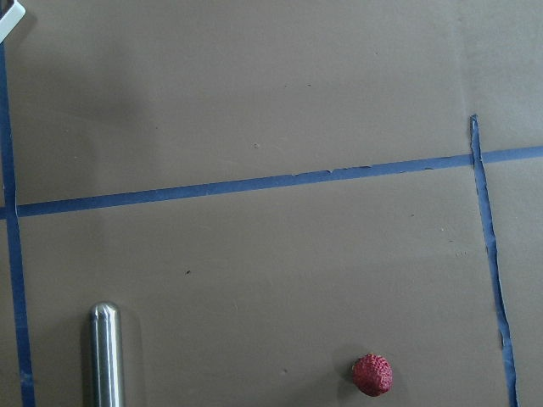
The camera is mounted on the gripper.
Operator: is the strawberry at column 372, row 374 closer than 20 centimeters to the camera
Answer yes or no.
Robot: No.
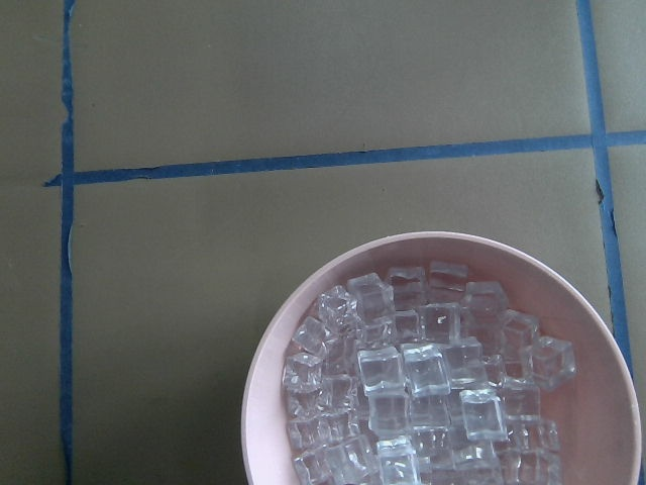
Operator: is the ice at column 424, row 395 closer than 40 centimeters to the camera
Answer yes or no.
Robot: Yes.
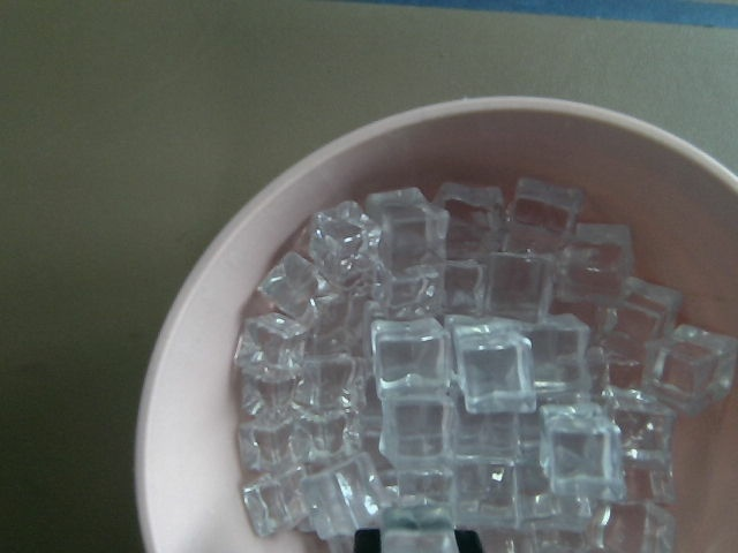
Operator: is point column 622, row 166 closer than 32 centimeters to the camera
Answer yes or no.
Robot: Yes.
